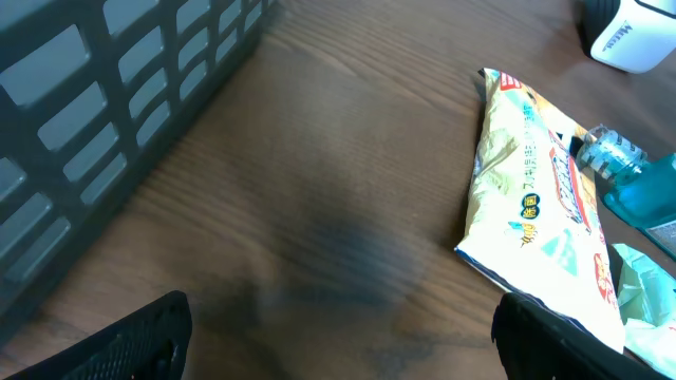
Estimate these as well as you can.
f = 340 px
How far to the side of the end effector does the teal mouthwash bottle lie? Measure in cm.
right 24.2
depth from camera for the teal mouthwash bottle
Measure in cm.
27.4
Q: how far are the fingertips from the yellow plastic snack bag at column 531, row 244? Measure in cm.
15.5
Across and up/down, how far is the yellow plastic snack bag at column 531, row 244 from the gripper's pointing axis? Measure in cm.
right 11.3, down 4.5
